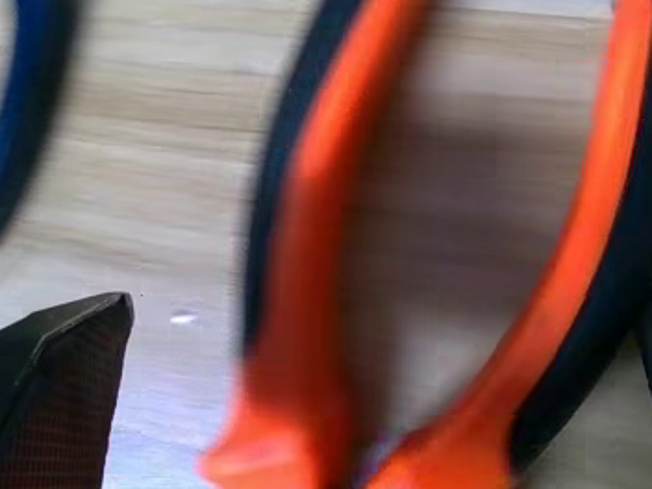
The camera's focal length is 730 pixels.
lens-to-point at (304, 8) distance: 12 cm
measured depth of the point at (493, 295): 11 cm
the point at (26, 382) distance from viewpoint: 7 cm
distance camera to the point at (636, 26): 10 cm
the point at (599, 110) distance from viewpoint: 10 cm
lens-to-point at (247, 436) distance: 10 cm
